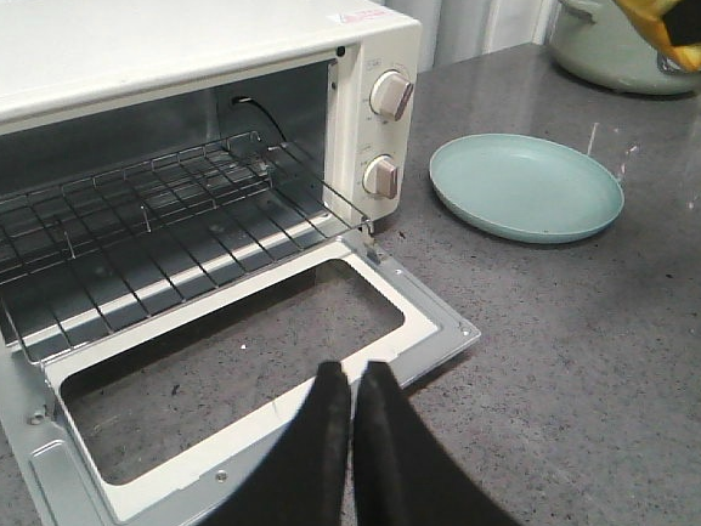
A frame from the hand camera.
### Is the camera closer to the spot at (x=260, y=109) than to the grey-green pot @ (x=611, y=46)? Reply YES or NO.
YES.

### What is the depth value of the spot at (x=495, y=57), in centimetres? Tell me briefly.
The spot at (x=495, y=57) sits 95.7 centimetres from the camera.

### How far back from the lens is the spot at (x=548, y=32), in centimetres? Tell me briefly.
From the lens, the spot at (x=548, y=32) is about 100.4 centimetres away.

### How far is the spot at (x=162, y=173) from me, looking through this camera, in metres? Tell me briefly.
The range from the camera to the spot at (x=162, y=173) is 0.562 metres.

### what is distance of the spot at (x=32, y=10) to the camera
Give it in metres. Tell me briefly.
The spot at (x=32, y=10) sits 0.400 metres from the camera.

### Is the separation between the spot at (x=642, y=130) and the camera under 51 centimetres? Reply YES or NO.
NO.

